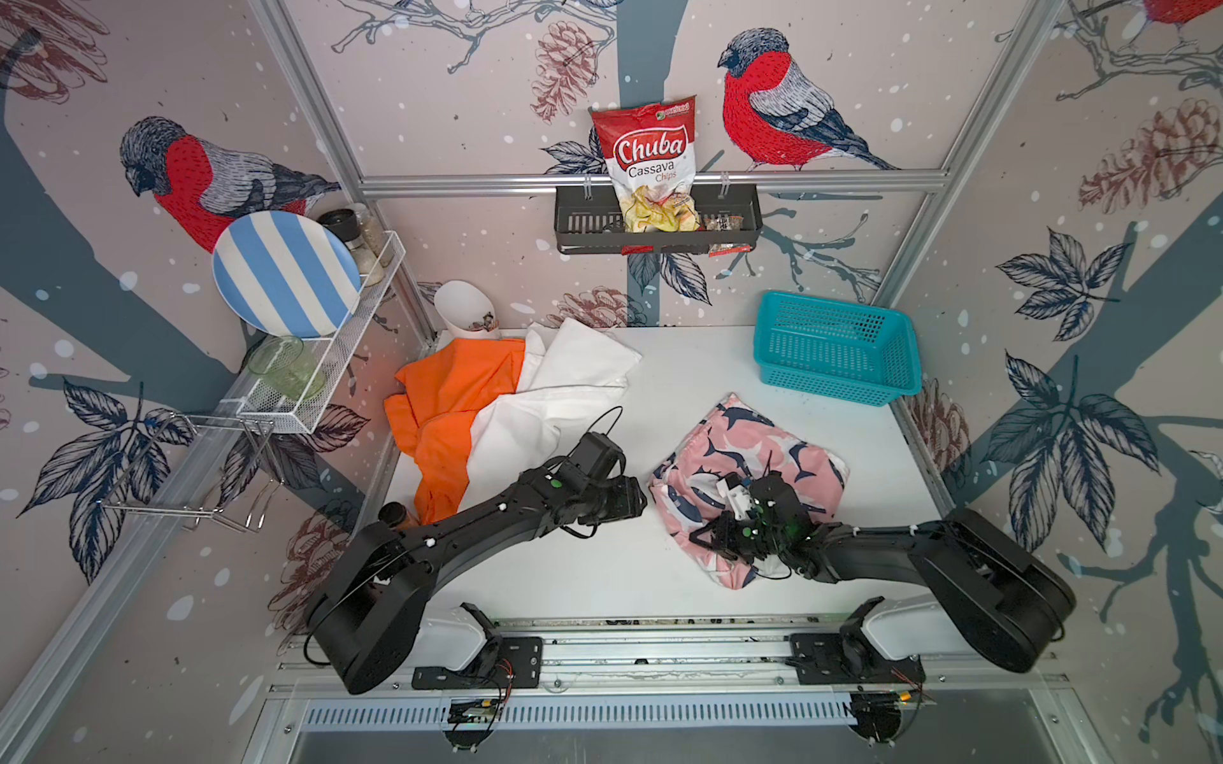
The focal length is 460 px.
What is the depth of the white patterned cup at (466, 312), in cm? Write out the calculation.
True size: about 12.1 cm
Edge pixels: (449, 329), (484, 294)
Size in the image = sqrt((484 - 449)^2 + (329 - 294)^2) = 49 px
Depth = focal length * true size / size in the image = 460 * 12.1 / 49 = 113.6 cm
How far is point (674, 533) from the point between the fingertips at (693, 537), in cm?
3.7
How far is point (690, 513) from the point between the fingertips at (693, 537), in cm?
6.3
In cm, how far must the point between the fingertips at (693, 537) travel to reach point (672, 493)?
10.3
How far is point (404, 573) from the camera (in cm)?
42.3
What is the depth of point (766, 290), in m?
1.223
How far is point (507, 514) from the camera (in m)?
0.546
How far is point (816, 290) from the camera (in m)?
1.221
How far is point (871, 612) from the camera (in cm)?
64.8
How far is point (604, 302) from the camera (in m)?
1.230
